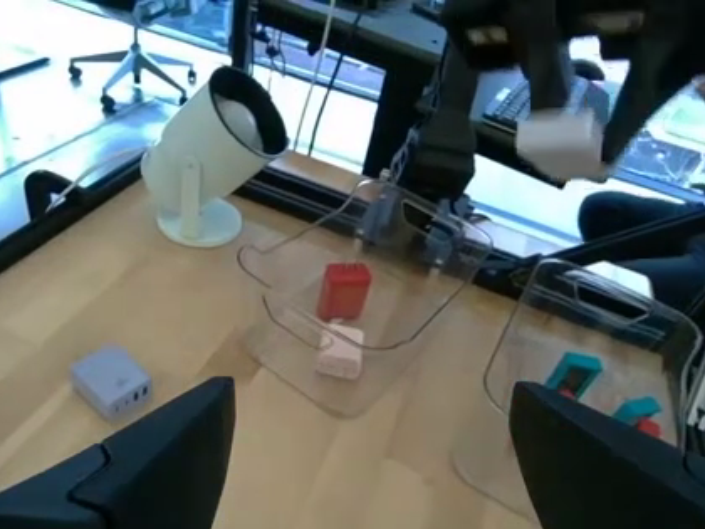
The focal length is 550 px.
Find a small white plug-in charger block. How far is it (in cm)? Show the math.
Position in the image: (111, 383)
Edges: (86, 356), (137, 407)
Apparent size = √((137 − 86)² + (407 − 356)²) = 72 px
Real size ≈ 6.2 cm
Distance from the camera = focal length × real size / apparent size = 550 × 6.2 / 72 = 47.4 cm
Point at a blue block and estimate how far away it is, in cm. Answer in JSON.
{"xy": [578, 370], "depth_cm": 53.7}
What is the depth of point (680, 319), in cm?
61.3
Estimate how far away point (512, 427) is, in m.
0.11
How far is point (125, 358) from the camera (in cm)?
47.3
